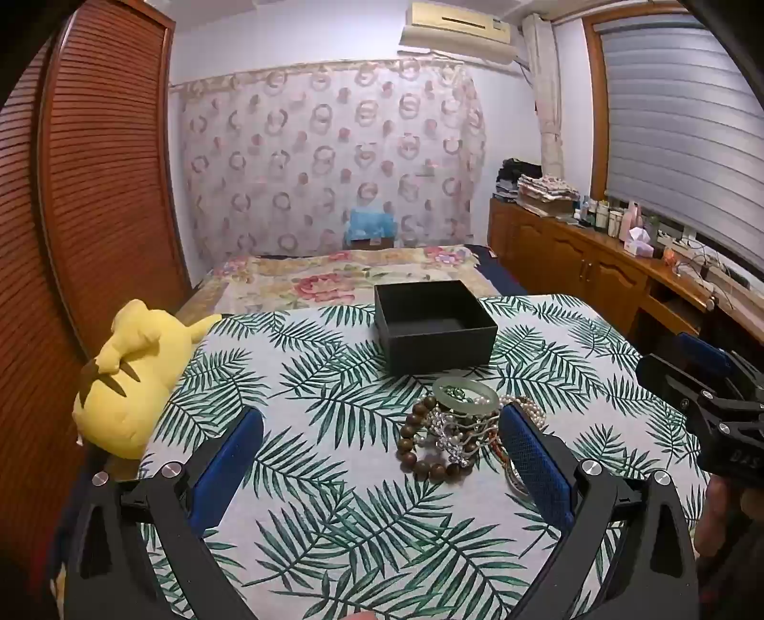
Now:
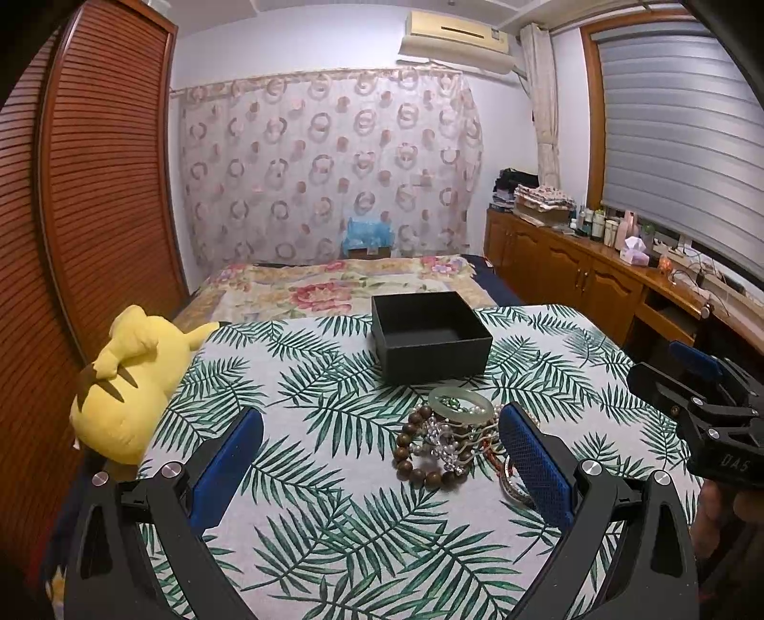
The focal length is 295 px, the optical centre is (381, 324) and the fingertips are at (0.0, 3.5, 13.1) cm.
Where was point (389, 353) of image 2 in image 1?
[393, 343]
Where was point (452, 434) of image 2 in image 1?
[457, 425]
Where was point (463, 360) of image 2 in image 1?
[468, 349]
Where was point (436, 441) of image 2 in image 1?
[440, 432]
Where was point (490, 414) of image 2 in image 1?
[495, 405]
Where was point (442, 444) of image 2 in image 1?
[446, 436]
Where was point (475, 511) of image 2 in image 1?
[480, 504]
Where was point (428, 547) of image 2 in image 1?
[432, 541]
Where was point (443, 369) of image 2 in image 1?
[447, 358]
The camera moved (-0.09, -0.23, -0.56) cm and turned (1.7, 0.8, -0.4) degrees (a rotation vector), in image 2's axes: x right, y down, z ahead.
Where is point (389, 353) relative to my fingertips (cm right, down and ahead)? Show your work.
In image 1: (393, 343)
Lens distortion: small
Corrected for the turn = (393, 343) rotated by (-1.7, -0.8, 0.4) degrees = (389, 352)
Disparity in y = 352 − 353 = -1 px, too small to triangulate
Depth by eye ≈ 31.2 cm
Right of the camera = (x − centre x) × depth ÷ focal length = (389 − 381) × 31.2 ÷ 295 = 0.8 cm
Down from the camera = (y − centre y) × depth ÷ focal length = (353 − 324) × 31.2 ÷ 295 = 3.1 cm
From the fingertips = (right, down, depth) − fingertips = (0.8, 3.1, 31.2) − (0.0, 3.5, 13.1) = (0.8, -0.4, 18.1) cm
Would closing now pinch that exact spot? no
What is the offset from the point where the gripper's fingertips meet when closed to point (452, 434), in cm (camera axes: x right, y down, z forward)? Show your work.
In image 1: (457, 425)
Lens distortion: small
Corrected for the turn = (457, 425) rotated by (-1.7, -0.8, 0.4) degrees = (453, 435)
Disparity in x = 453 − 452 = 1 px, too small to triangulate
Depth by eye ≈ 26.2 cm
Right of the camera ≈ 6.8 cm
Down from the camera ≈ 10.5 cm
From the fingertips = (right, down, depth) − fingertips = (6.8, 10.5, 26.2) − (0.0, 3.5, 13.1) = (6.8, 7.0, 13.1) cm
Would closing now pinch that exact spot? no
